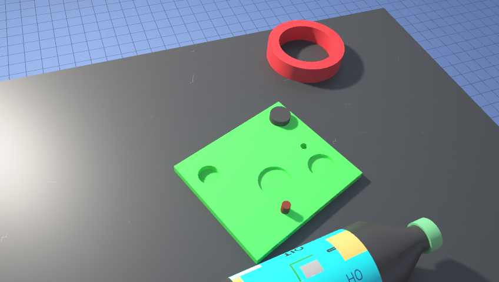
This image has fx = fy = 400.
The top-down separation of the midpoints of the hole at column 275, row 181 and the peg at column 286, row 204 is 0.035 m.
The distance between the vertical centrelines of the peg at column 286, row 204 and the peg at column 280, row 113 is 0.122 m.
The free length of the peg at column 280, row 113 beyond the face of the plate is 0.008 m.
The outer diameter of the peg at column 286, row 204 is 0.009 m.
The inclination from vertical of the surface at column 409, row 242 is 60°.
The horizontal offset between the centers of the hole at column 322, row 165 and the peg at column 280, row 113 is 0.080 m.
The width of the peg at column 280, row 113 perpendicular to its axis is 0.025 m.
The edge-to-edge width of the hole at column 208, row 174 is 0.023 m.
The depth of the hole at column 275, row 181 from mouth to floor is 0.003 m.
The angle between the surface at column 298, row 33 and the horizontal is 90°.
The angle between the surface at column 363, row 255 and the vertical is 88°.
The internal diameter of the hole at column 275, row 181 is 0.037 m.
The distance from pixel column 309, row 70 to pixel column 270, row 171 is 0.158 m.
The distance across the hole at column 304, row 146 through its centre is 0.008 m.
